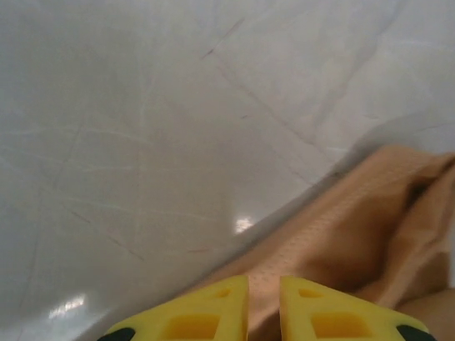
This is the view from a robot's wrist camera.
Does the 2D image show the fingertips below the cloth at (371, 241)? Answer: Yes.
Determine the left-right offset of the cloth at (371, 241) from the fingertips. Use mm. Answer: For the cloth at (371, 241): 40 mm right.
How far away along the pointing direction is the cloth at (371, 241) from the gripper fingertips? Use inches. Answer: Looks like 1.2 in.
